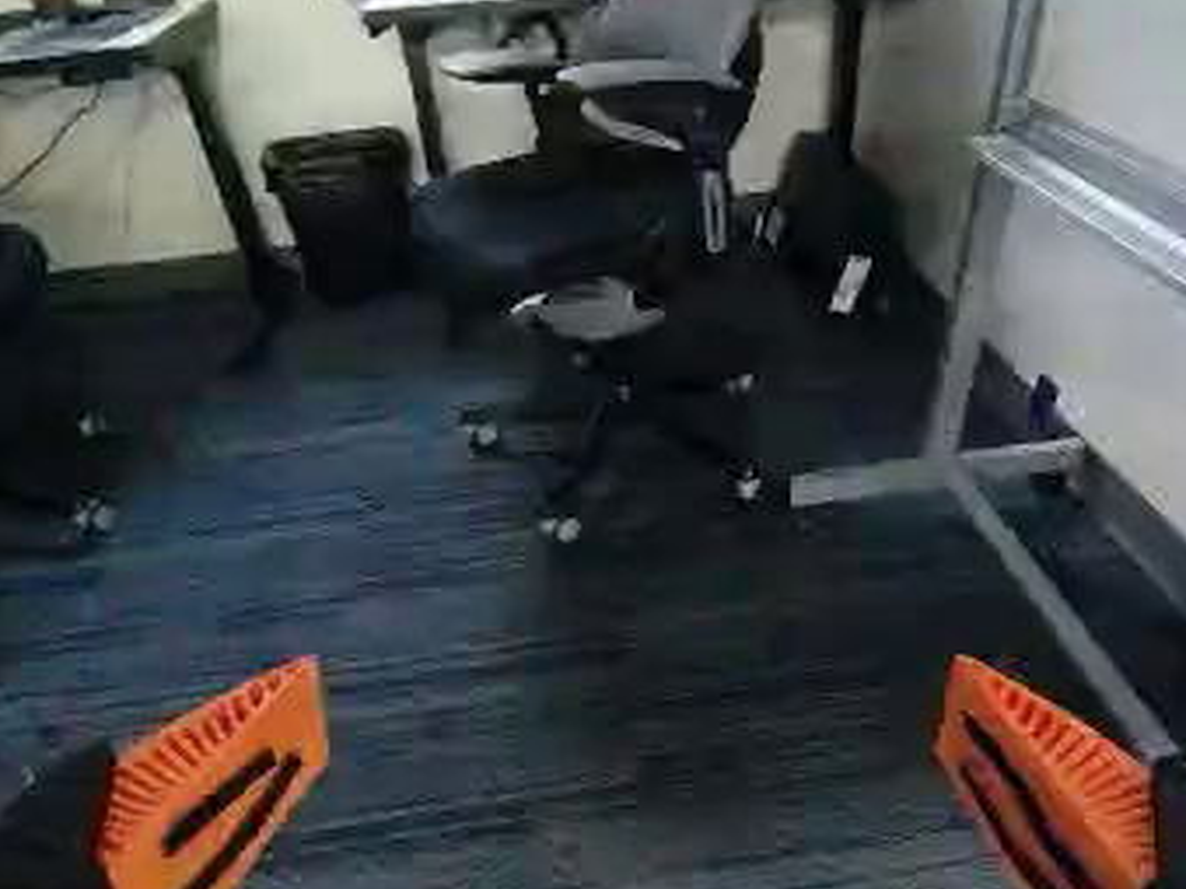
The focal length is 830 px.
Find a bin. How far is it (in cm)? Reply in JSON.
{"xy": [344, 208], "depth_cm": 219.1}
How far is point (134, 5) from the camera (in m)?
1.990
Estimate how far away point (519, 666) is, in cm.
130.4
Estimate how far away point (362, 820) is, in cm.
111.9
